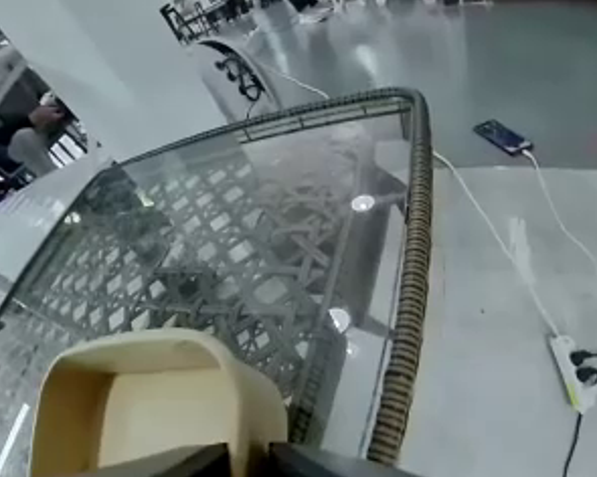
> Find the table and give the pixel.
column 415, row 265
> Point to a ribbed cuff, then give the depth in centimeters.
No ribbed cuff in view, so I can't say.
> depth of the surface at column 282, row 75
161.6 centimeters.
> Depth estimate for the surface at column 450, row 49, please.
Its depth is about 122.5 centimeters.
